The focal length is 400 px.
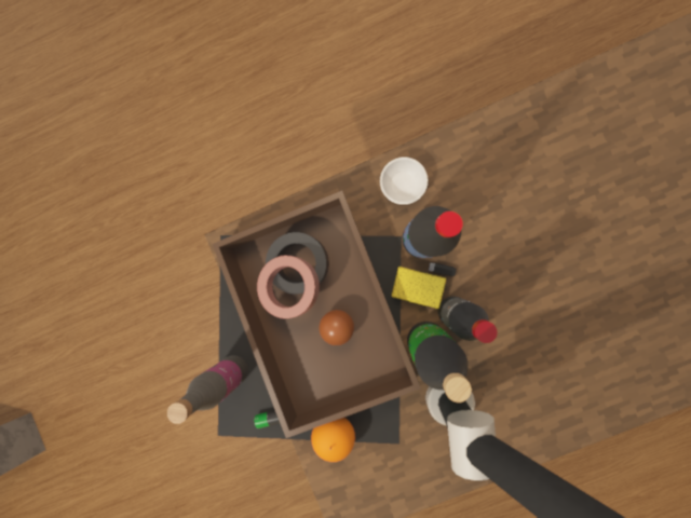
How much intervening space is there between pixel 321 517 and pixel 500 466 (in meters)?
1.362

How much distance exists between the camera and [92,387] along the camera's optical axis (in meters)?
1.647

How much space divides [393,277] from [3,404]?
186.9cm

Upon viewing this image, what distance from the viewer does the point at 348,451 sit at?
725mm

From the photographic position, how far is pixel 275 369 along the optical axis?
77.7cm

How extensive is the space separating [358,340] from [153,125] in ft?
4.519

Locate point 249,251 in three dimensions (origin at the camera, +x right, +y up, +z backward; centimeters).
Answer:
(-19.3, 1.4, -80.3)

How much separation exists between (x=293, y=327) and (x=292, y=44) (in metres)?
1.284

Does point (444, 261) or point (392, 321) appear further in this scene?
point (444, 261)

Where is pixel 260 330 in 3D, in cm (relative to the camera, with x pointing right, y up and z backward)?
(-16.6, -14.1, -77.9)

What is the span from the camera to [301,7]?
5.228ft

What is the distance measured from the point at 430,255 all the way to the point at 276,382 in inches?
15.27

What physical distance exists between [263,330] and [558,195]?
632 millimetres

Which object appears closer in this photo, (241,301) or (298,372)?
(241,301)

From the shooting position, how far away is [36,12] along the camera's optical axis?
5.513ft

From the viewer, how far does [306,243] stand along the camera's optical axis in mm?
746

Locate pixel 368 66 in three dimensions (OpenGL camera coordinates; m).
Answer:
(0.092, 0.762, -1.571)

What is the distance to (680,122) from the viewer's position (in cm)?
74.5

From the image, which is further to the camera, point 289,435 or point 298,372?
point 298,372

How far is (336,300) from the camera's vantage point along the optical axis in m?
0.788

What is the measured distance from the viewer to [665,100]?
748 millimetres
